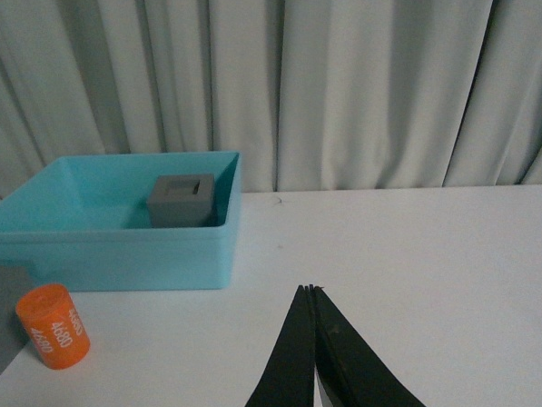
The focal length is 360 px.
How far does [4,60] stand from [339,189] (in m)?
0.602

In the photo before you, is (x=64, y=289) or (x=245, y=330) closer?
(x=64, y=289)

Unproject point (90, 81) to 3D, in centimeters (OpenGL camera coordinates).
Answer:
(-29.9, 20.2, -59.5)

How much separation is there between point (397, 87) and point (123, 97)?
45.3cm

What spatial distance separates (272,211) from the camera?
2.107ft

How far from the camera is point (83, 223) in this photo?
0.618m

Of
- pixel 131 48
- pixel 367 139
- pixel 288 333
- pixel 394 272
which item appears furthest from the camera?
pixel 367 139

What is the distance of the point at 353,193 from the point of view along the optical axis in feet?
2.266

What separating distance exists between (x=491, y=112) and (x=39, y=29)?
0.729m

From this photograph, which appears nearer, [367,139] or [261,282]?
[261,282]

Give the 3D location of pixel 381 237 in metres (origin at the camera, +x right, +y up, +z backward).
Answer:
(0.174, -0.054, -0.568)

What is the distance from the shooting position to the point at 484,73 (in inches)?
23.06

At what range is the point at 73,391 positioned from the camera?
351 millimetres

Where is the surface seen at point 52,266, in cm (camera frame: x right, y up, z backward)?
(-27.5, -8.0, -44.6)

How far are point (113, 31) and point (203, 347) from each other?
18.16 inches

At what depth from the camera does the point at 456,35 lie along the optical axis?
557mm

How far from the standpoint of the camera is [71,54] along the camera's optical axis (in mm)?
560

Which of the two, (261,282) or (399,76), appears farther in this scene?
(399,76)

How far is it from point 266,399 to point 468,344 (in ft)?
1.371

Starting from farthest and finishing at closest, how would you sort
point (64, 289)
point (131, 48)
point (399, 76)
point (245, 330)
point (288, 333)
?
1. point (399, 76)
2. point (131, 48)
3. point (245, 330)
4. point (64, 289)
5. point (288, 333)

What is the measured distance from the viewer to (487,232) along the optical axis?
574 millimetres

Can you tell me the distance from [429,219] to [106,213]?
1.852ft

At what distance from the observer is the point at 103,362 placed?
1.245ft
